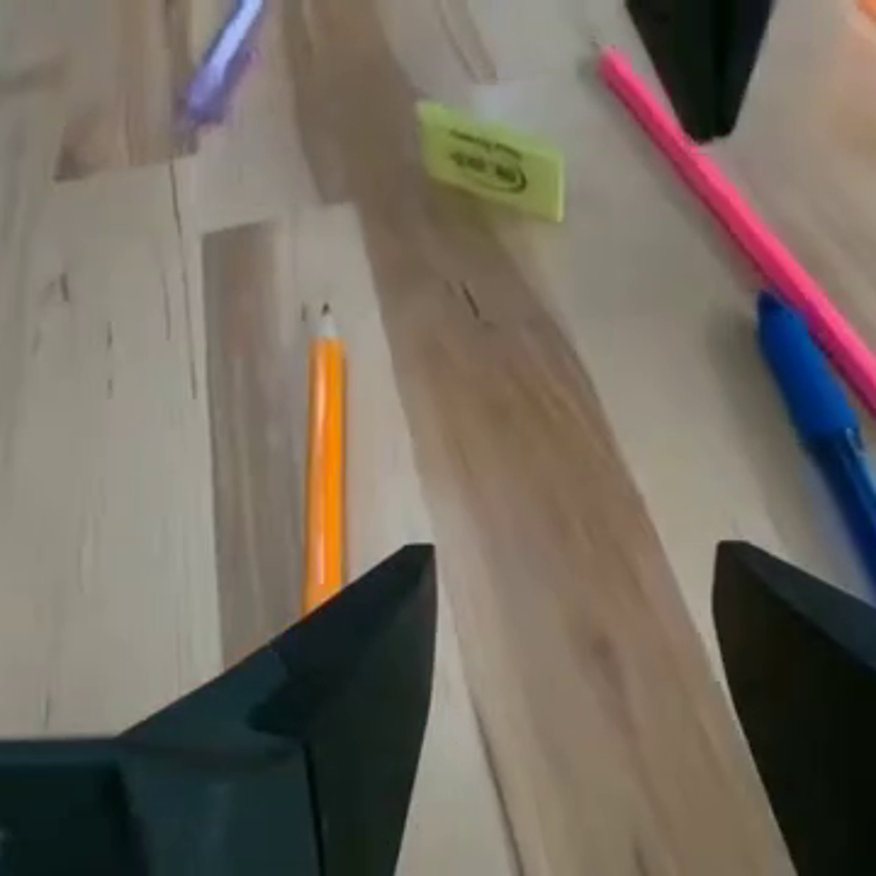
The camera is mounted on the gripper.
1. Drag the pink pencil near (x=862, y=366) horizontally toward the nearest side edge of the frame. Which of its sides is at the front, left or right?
right
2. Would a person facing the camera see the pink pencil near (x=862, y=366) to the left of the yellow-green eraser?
yes
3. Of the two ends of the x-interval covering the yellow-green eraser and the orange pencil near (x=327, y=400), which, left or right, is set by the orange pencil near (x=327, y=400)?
left
